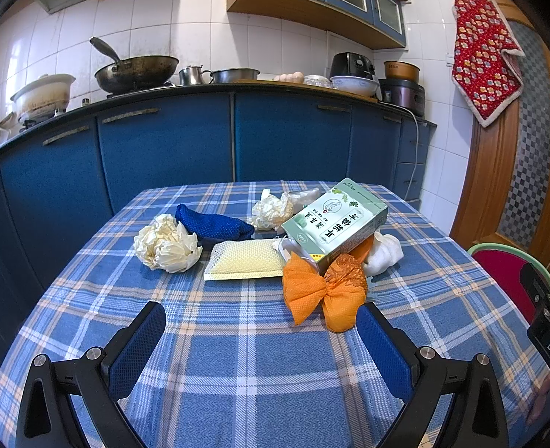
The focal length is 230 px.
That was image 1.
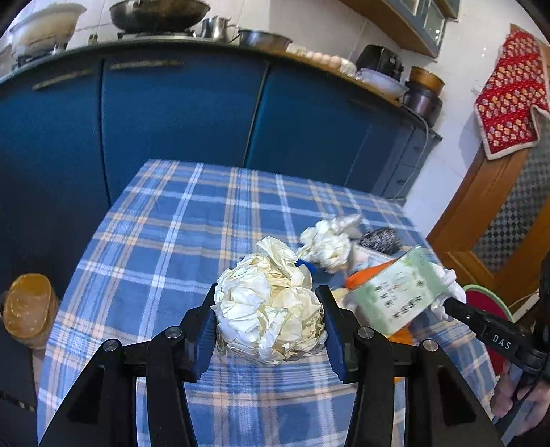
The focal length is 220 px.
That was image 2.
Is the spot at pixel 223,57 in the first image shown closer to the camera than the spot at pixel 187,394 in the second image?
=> No.
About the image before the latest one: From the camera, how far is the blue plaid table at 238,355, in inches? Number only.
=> 5.4
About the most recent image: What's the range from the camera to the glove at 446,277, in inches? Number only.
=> 7.3
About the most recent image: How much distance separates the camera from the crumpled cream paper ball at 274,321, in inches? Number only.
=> 3.3
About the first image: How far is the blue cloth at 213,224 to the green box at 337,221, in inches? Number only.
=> 4.9
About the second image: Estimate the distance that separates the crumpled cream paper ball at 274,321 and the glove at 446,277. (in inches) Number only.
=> 8.3
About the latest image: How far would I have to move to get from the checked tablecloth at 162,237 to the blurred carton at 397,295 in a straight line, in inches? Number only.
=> 10.3
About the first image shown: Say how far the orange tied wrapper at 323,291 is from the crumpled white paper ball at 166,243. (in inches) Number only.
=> 5.7
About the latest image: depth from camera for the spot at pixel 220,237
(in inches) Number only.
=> 10.4
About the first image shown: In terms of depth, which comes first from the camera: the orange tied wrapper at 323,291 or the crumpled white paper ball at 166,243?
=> orange tied wrapper
